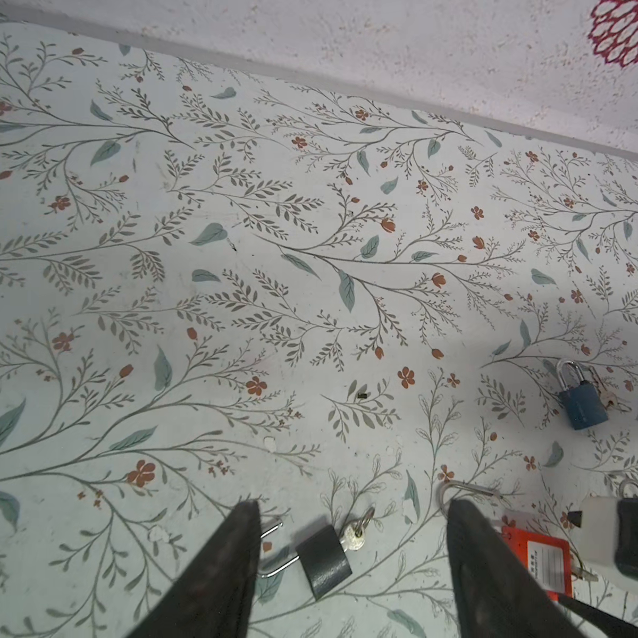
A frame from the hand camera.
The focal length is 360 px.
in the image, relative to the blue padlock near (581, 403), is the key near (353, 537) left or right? Left
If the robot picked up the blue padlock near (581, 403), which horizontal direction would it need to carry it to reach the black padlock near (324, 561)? Left
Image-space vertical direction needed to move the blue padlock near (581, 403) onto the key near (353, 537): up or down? Down
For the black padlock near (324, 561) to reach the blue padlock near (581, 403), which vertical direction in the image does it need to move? Up
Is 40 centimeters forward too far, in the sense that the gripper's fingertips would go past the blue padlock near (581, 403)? Yes
